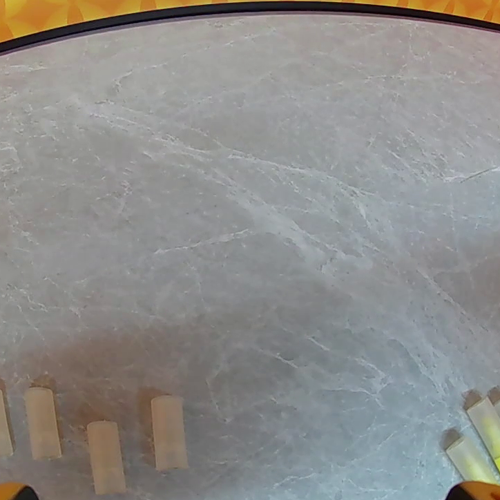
Q: If this image were rotated 180 degrees, which side of the yellow highlighter at pixel column 483, row 414 would the gripper be on, left or right?
A: Right.
Q: Dragging the yellow highlighter at pixel column 483, row 414 to the left in the image: toward the centre or away from the centre?
A: Toward the centre.
